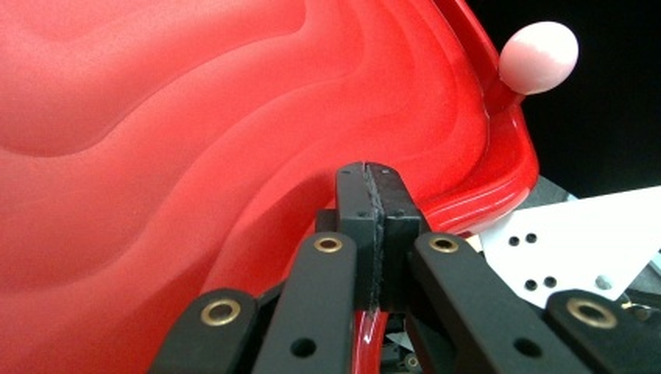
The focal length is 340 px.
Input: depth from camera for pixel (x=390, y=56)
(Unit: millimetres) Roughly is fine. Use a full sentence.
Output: The z-distance from the camera to pixel (x=390, y=56) is 149mm.
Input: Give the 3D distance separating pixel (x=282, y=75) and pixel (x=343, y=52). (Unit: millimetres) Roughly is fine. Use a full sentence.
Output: Pixel (x=282, y=75) and pixel (x=343, y=52) are 31mm apart.
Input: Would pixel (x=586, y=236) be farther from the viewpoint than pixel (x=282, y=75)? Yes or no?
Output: yes
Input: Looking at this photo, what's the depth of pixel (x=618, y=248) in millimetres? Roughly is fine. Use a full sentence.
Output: Judging by eye, pixel (x=618, y=248) is 136mm from the camera.
